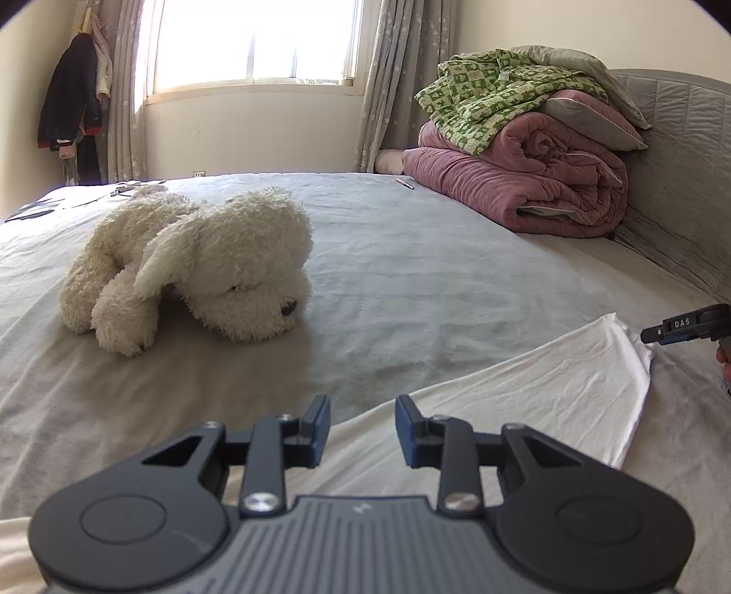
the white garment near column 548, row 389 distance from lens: 10.0 inches
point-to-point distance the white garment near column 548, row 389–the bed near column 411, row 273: 8.9 inches
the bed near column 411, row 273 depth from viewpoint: 16.6 inches
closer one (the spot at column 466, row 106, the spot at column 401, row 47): the spot at column 466, row 106
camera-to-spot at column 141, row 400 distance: 7.8 inches
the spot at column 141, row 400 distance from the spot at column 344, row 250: 13.5 inches
